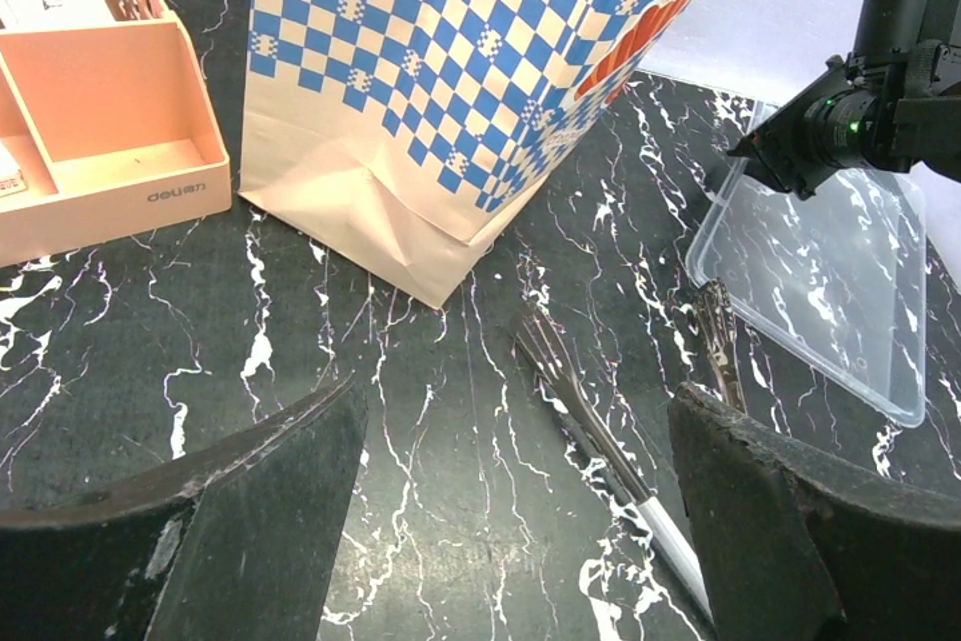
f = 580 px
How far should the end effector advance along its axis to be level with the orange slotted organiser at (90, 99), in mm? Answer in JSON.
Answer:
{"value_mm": 217}
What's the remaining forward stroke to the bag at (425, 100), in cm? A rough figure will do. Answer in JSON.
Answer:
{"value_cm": 19}
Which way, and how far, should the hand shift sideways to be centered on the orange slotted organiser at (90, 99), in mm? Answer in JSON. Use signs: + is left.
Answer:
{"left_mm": 240}
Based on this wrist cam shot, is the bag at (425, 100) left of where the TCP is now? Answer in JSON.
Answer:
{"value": true}
